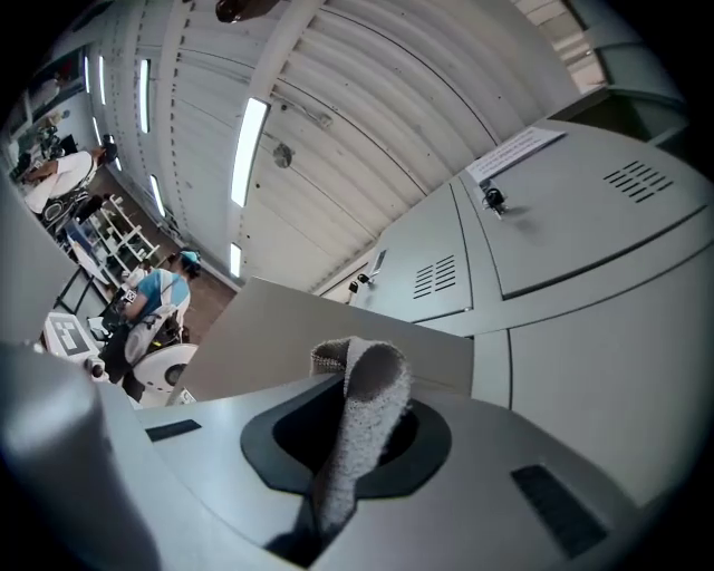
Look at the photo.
Now determine: point column 424, row 185 or the door at column 290, row 335, which is farther from the camera?
Point column 424, row 185.
Given 23cm, is point column 222, row 320 nearer the camera than that?
Yes.
point column 310, row 238 vs point column 329, row 307, which is further away
Point column 310, row 238.
How far off is the door at column 290, row 335 from point column 424, row 185?
Approximately 170.5cm.
quick q: point column 296, row 146 farther from cam than point column 412, row 265?
Yes.
